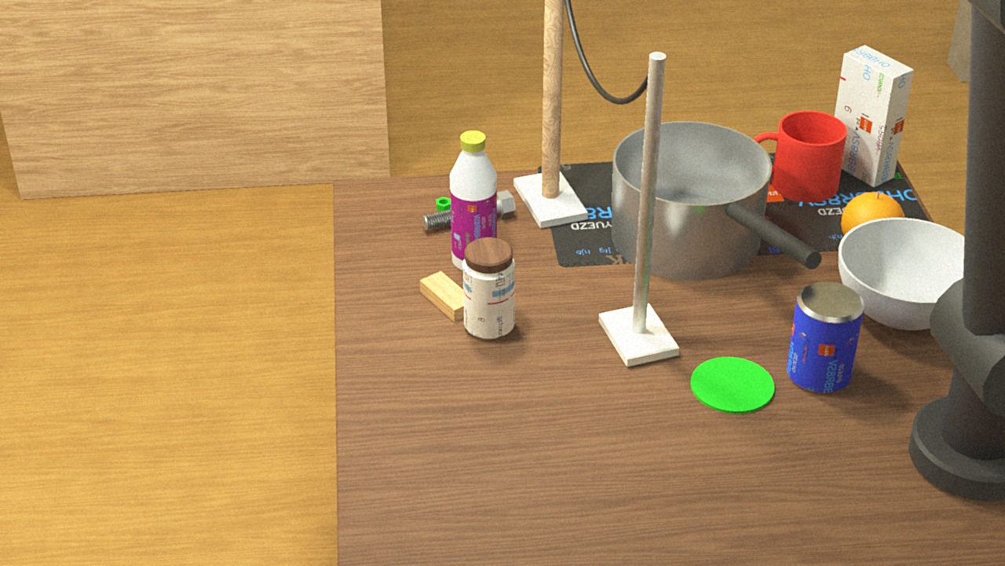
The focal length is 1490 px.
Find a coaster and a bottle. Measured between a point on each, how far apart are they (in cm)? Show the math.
Coaster: pixel (732, 385), depth ≈ 170.6 cm
Bottle: pixel (472, 196), depth ≈ 181.9 cm
Offset in the image plane ≈ 37.4 cm
Depth offset = 181.9 - 170.6 = 11.3 cm
Straight-line distance = sqrt(offset in the image plane^2 + depth offset^2) = sqrt(37.4^2 + 11.3^2) = 39.1 cm
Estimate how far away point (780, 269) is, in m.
1.893
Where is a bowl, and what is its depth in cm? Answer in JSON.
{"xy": [900, 268], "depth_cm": 186.3}
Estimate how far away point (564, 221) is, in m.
1.969
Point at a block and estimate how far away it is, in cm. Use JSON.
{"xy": [444, 295], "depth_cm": 182.0}
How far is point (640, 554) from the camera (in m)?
1.504
